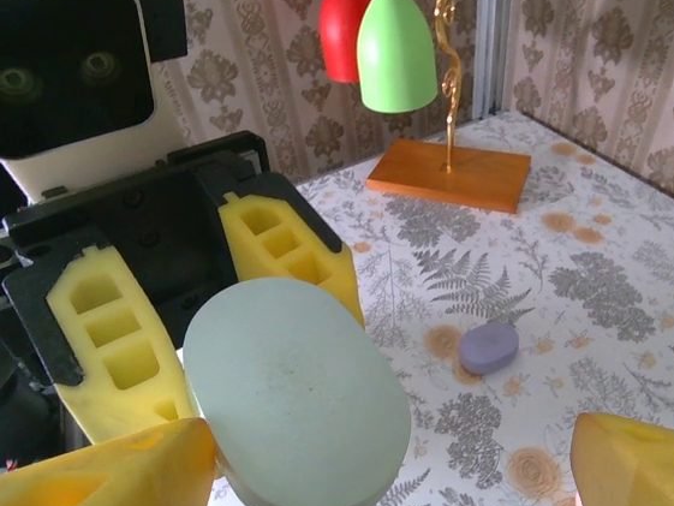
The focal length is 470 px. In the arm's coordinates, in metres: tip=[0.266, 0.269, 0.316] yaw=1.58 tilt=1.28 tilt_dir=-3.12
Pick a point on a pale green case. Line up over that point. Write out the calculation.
Pale green case: at (293, 393)
Going straight down, the gripper lands at: (394, 441)
Offset right in the picture ≈ -0.020 m
Offset up in the picture ≈ 0.008 m
Picture right, in the arm's axes = (cos(yaw), sin(yaw)) = (cos(1.58), sin(1.58)) = (-0.009, 1.000)
Picture up, in the arm's axes = (-sin(yaw), cos(yaw)) = (-1.000, -0.009)
Move = offset right × picture right + offset up × picture up = -0.020 × (-0.009, 1.000) + 0.008 × (-1.000, -0.009) = (-0.008, -0.020) m
Target = tip + move = (0.266, 0.269) + (-0.008, -0.020) = (0.258, 0.249) m
Length of the move = √((-0.008)² + (-0.020)²) = 0.022 m
Lined up before the move (within 0.02 m)? 0.022 ≥ 0.02, so no
